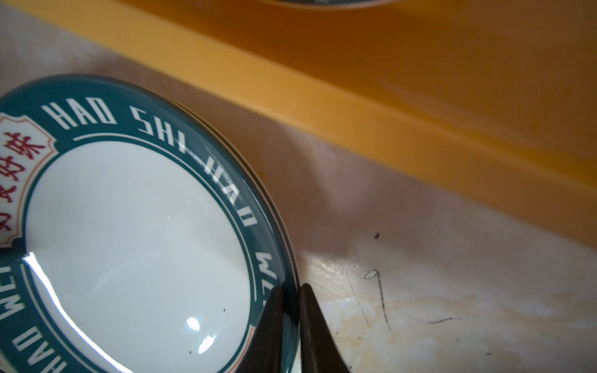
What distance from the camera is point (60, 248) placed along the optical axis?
0.125 m

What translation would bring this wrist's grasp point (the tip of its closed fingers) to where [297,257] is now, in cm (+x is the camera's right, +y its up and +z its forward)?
(0.5, 0.8, 2.4)

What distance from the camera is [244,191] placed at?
91 mm

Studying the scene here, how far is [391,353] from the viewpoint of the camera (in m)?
0.120

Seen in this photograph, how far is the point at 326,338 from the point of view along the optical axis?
63 mm

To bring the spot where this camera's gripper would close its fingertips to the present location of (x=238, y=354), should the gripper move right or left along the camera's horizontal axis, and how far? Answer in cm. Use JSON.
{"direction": "left", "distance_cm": 2.8}

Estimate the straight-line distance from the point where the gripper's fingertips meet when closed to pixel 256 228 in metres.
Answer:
0.032

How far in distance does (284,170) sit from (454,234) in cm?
8.9

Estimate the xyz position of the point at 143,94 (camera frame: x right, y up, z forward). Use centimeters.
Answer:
(-5.9, 3.1, 8.4)

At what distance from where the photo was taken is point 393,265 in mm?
110

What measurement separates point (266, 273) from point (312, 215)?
3.6 centimetres

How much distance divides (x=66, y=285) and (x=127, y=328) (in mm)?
46

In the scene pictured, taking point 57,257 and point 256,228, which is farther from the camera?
point 57,257

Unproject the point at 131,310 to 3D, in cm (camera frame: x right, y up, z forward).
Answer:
(-9.6, -7.6, 12.7)

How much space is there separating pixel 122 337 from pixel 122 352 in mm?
10

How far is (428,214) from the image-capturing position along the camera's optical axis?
0.103 m

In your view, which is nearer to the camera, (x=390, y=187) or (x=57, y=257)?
(x=390, y=187)

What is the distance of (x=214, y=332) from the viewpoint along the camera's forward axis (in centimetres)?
11.9

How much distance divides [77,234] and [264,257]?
4.47 inches

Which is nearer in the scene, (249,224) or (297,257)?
(249,224)

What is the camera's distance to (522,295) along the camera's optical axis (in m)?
0.102

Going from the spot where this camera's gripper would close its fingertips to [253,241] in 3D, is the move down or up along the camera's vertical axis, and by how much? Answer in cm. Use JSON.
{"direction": "up", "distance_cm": 2.2}

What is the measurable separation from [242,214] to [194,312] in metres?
0.070

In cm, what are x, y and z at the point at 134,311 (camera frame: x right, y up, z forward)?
(-9.4, -7.7, 12.7)

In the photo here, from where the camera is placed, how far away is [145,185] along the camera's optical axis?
10.9 centimetres
